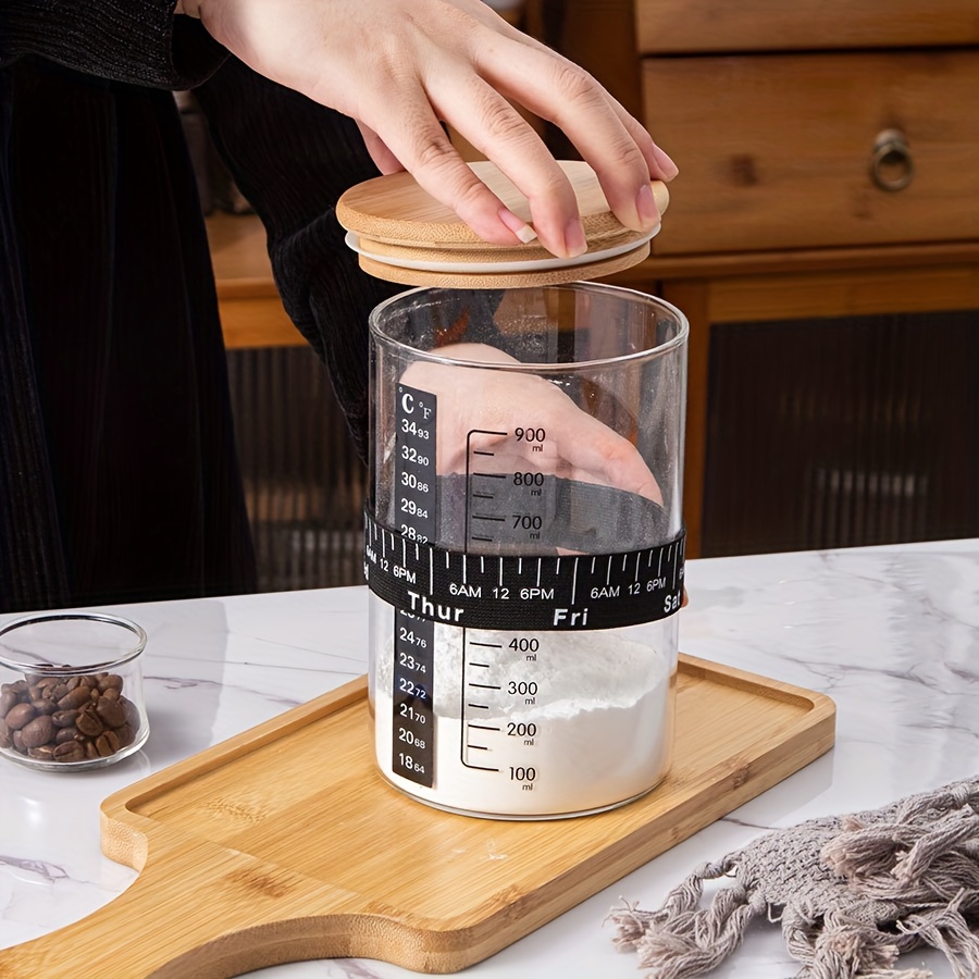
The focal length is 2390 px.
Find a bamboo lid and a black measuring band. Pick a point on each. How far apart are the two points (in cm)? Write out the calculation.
Bamboo lid: at (460, 255), depth ≈ 72.0 cm
Black measuring band: at (522, 584), depth ≈ 75.1 cm
Gap across the image ≈ 10.2 cm
Depth gap = 75.1 - 72.0 = 3.1 cm
Total distance = √(gap across the image² + depth gap²) = √(10.2² + 3.1²) = 10.7 cm
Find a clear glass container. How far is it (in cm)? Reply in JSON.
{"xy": [527, 544], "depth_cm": 76.1}
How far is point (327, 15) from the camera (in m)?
0.781
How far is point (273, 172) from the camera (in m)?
1.040
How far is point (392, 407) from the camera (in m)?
0.777
